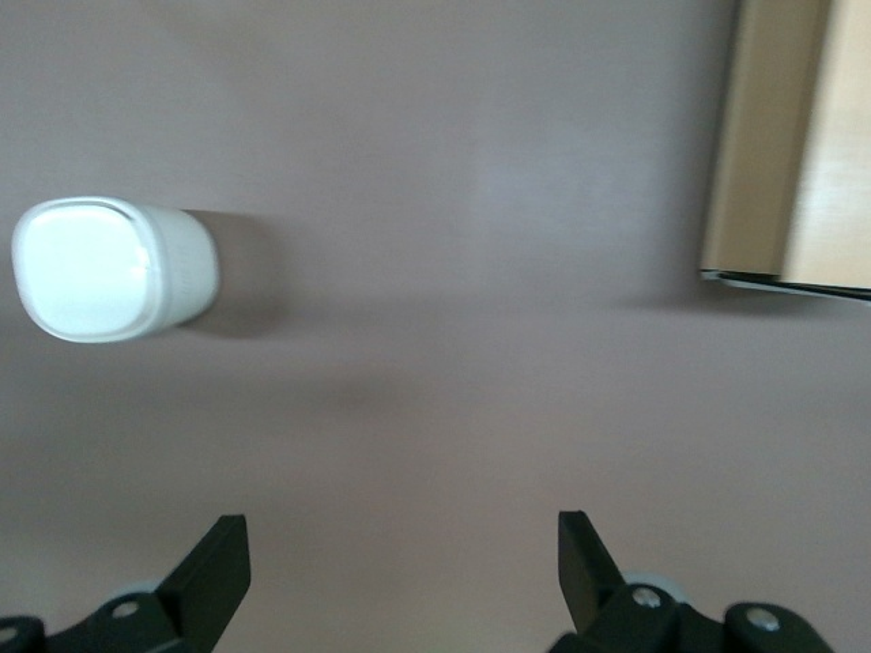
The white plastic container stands 13 cm high.
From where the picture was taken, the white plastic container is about 46 cm away.
